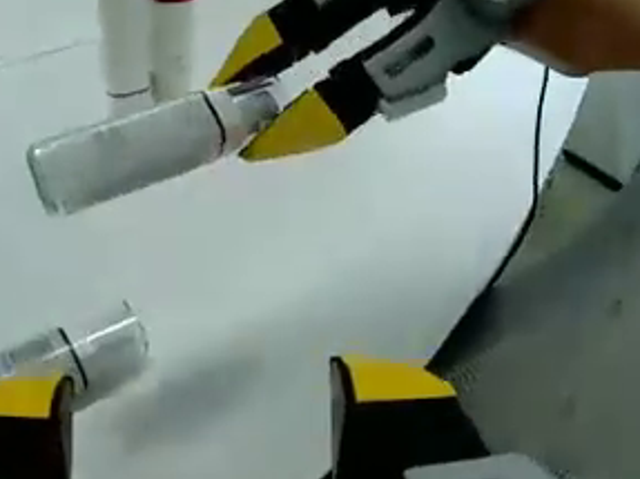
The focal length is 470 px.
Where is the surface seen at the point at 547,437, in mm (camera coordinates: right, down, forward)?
(117, 101, 201)

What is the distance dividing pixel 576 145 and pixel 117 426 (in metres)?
2.567

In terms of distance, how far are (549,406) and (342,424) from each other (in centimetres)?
17.5

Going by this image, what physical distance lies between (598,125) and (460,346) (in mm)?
2336

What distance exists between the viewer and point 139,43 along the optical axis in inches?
14.46

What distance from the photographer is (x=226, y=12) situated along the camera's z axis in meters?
0.725

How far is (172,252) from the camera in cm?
31.2

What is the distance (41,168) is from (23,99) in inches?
13.95

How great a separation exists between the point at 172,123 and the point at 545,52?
18.0cm

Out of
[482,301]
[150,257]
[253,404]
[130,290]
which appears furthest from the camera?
[482,301]

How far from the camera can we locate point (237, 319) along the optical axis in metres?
0.286

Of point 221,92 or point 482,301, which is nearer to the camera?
point 221,92

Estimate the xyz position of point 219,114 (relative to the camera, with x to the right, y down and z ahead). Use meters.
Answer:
(-0.042, -0.053, 0.193)

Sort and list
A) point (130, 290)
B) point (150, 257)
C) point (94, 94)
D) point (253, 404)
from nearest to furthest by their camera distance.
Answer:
point (253, 404) < point (130, 290) < point (150, 257) < point (94, 94)

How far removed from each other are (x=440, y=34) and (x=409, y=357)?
7.55 inches

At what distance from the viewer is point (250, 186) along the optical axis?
0.383 metres

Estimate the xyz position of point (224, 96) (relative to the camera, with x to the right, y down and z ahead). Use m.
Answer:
(-0.041, -0.063, 0.198)

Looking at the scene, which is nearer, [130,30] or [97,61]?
[130,30]

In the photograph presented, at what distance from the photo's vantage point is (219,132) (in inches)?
7.60

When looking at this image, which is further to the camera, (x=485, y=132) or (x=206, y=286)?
(x=485, y=132)

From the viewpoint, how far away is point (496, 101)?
2.080 ft

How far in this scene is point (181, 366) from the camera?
0.830ft

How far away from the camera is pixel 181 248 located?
317mm
